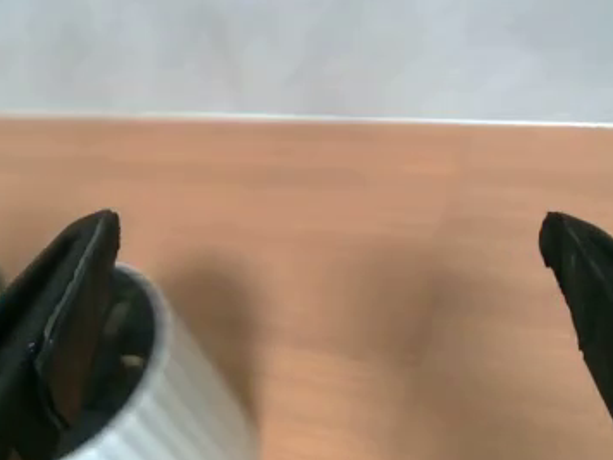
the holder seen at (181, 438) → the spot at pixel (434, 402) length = 24.7cm
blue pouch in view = no
